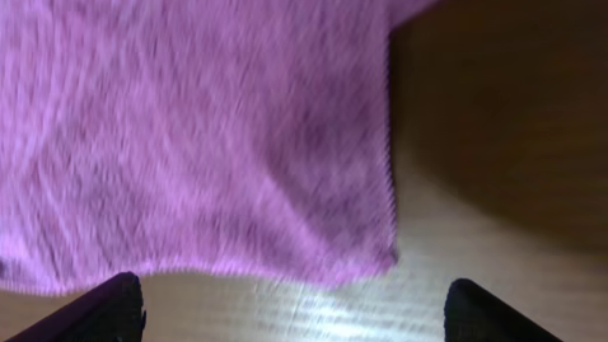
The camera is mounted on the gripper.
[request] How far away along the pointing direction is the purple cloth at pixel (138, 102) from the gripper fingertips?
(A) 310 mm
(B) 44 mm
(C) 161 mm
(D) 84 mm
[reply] D
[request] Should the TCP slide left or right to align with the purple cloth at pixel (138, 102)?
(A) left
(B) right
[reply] A
